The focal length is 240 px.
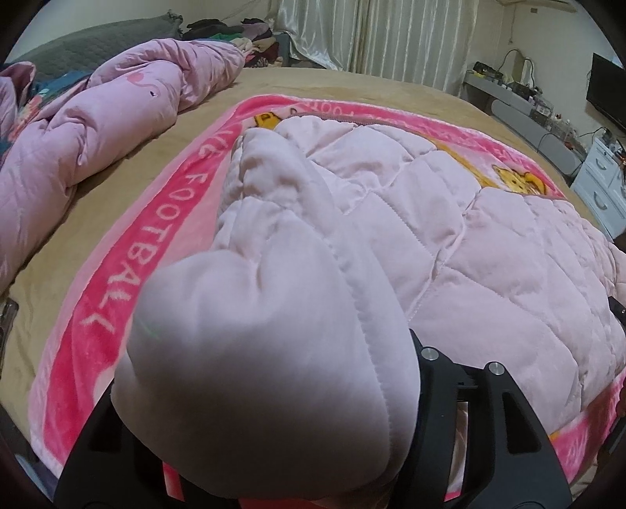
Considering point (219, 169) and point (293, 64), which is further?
point (293, 64)

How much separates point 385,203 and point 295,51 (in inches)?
99.86

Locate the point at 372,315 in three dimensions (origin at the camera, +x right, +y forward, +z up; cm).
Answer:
(1.9, 7.4, -2.1)

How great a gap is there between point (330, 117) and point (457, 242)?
0.469 meters

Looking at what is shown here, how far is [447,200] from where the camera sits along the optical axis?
6.20 inches

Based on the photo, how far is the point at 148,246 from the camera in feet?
0.796

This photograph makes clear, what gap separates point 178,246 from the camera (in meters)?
0.246

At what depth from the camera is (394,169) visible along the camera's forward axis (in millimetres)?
177

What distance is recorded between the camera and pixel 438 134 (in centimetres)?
52.1

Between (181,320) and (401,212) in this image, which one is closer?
(181,320)

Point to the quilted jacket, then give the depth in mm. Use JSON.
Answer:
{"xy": [449, 219], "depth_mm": 148}

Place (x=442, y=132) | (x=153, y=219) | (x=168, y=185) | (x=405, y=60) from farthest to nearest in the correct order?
(x=405, y=60) → (x=442, y=132) → (x=168, y=185) → (x=153, y=219)

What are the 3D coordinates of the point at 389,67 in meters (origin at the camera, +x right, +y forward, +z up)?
(0.806, 1.905, 1.904)

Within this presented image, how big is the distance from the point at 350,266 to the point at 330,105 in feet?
1.922

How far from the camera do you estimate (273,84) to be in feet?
2.737

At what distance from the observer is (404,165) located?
18.2 cm

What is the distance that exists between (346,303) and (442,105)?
1200 millimetres

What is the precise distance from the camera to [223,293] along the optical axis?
70mm
